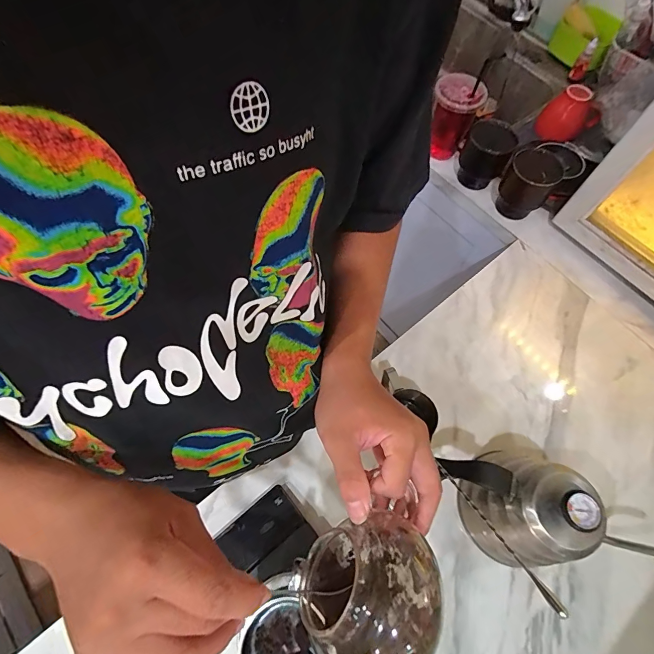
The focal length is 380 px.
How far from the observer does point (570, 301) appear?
61.6 centimetres

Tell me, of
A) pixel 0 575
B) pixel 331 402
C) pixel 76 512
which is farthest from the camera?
pixel 0 575

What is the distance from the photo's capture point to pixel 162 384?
23.1cm

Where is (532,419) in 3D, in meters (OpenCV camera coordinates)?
(0.293, 0.132, 0.538)

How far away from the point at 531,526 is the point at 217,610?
1.065 ft

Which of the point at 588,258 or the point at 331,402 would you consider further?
the point at 588,258

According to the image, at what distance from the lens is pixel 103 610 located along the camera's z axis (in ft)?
0.622

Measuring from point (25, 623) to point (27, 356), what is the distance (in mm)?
1329

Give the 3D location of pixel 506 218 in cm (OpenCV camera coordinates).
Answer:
(32.7, -19.7, 68.6)

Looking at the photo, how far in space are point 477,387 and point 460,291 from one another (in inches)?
6.29

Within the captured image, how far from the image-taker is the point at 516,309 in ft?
1.991

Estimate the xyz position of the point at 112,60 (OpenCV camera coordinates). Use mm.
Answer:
(-166, -206, 291)

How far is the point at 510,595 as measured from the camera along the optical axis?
0.457m

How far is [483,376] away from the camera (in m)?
0.565

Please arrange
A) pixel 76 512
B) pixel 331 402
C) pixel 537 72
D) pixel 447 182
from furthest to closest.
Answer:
pixel 537 72, pixel 447 182, pixel 331 402, pixel 76 512

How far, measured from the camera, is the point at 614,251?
0.599 m

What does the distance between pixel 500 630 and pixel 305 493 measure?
27.5cm

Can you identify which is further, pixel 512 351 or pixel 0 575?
pixel 0 575

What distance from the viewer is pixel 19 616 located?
1.022m

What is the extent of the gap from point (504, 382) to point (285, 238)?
0.469 m

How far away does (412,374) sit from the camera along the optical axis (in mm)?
571

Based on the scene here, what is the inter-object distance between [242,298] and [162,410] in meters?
0.094

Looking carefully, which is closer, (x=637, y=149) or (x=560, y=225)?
(x=637, y=149)
